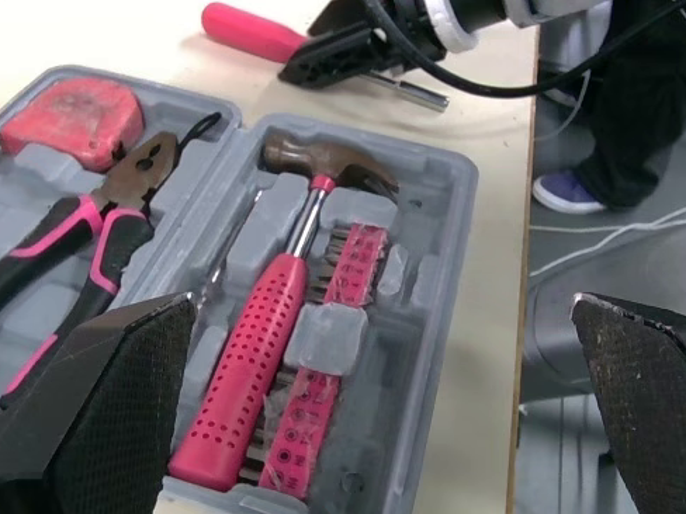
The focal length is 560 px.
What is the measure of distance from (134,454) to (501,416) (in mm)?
183

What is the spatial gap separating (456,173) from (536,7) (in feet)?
0.310

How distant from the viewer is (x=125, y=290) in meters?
0.225

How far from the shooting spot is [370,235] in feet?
0.835

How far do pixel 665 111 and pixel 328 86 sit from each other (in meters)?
1.061

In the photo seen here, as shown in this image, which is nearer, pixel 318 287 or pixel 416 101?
pixel 318 287

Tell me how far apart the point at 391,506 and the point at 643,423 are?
0.117 m

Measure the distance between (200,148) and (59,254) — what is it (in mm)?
87

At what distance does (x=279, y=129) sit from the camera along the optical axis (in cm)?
29.7

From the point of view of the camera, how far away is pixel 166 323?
3.38 inches

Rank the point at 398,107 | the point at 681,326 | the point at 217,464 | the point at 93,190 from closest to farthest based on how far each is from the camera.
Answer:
the point at 681,326 < the point at 217,464 < the point at 93,190 < the point at 398,107

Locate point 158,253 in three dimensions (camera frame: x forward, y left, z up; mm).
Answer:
(239, 80, 2)

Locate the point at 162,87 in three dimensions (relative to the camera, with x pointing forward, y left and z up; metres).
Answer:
(0.307, 0.100, 0.094)

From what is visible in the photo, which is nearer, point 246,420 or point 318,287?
point 246,420

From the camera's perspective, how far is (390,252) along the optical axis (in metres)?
0.253

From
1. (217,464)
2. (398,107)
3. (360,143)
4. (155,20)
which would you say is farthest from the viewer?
(155,20)

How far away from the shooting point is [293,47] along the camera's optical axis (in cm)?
35.8

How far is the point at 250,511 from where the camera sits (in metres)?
0.173

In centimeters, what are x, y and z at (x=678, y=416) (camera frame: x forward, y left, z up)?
(7.4, -4.5, -2.1)

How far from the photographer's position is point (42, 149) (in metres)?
0.274

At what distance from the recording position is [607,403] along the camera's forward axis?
93 mm

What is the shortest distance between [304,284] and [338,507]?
3.62 inches

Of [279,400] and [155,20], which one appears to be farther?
[155,20]
